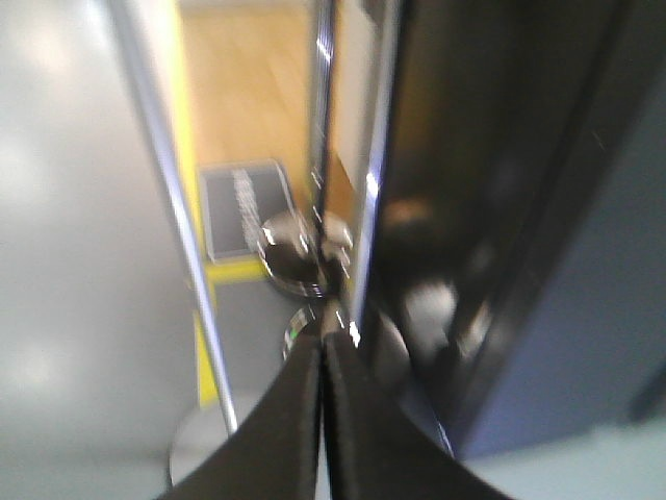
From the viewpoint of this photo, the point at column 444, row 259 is 95 cm away.
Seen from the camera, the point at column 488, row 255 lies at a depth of 80 cm.
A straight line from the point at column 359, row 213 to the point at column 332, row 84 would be 29 cm long.
